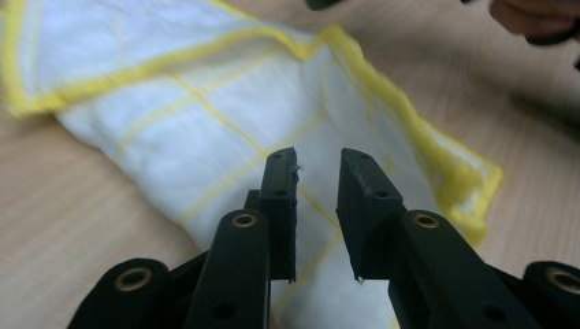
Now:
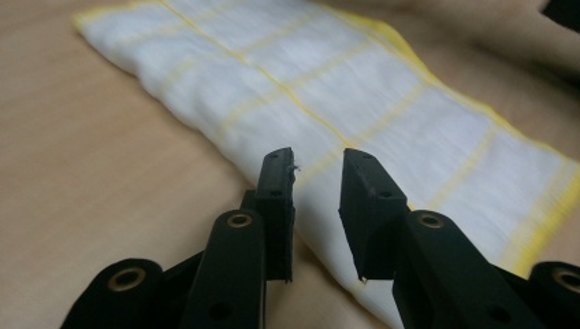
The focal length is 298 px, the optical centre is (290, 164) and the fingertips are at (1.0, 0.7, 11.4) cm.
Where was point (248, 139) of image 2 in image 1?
[148, 156]
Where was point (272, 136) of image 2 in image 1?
[176, 150]
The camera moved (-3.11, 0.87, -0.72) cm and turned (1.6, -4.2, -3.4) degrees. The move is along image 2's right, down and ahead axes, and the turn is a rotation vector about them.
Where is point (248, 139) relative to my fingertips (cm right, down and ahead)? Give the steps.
Match in image 1: (148, 156)
Lens distortion: small
Without the rotation = (148, 156) rotated by (-1.6, 4.2, 3.4) degrees = (174, 157)
Shift in x = 174 - 248 = -74 px
Pixels from centre = 174 - 290 = -116 px
Depth = (focal length * move right - pixels from centre * move ahead) / shift = (298 * (-3.11) - (-116) * (-0.72)) / (-74) = (-926.78 - 83.52) / (-74) = -1010.3 / (-74) = 13.7 cm
Right of the camera = (x - centre x) * depth / focal length = (248 - 290) * 13.7 / 298 = -1.9 cm
Down from the camera = (y - centre y) * depth / focal length = (139 - 164) * 13.7 / 298 = -1.1 cm
From the fingertips = (right, down, depth) - fingertips = (-1.9, -1.1, 13.7) - (1.0, 0.7, 11.4) = (-2.9, -1.8, 2.3) cm
Between the fingers? no
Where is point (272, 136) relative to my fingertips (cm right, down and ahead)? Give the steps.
Match in image 1: (176, 150)
Lens distortion: small
Without the rotation = (176, 150) rotated by (-1.6, 4.2, 3.4) degrees = (201, 153)
Shift in x = 201 - 272 = -71 px
Pixels from centre = 201 - 290 = -89 px
Depth = (focal length * move right - pixels from centre * move ahead) / shift = (298 * (-3.11) - (-89) * (-0.72)) / (-71) = (-926.78 - 64.08) / (-71) = -990.86 / (-71) = 14.0 cm
Right of the camera = (x - centre x) * depth / focal length = (272 - 290) * 14.0 / 298 = -0.8 cm
Down from the camera = (y - centre y) * depth / focal length = (136 - 164) * 14.0 / 298 = -1.3 cm
From the fingertips = (right, down, depth) - fingertips = (-0.8, -1.3, 14.0) - (1.0, 0.7, 11.4) = (-1.8, -2.0, 2.6) cm
Between the fingers? no
